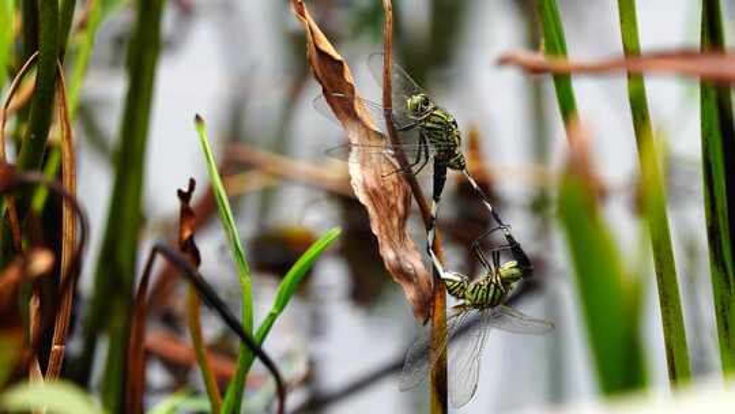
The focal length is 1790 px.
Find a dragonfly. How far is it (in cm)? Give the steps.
Location: (411, 131)
Opposite edges: (332, 93), (504, 224)
Span in the image = sqrt((504 - 332)^2 + (224 - 93)^2) = 216 px
Real span: about 6.2 cm
Depth = focal length * real span / span in the image = 1790 * 6.2 / 216 = 51.4 cm
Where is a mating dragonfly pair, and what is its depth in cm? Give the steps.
Location: (497, 277)
Opposite edges: (380, 53), (472, 394)
Span in the image = sqrt((472 - 380)^2 + (394 - 53)^2) = 353 px
Real span: about 10.2 cm
Depth = focal length * real span / span in the image = 1790 * 10.2 / 353 = 51.7 cm
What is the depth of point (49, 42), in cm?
43.3
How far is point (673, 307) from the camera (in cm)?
43.6
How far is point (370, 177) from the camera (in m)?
0.467
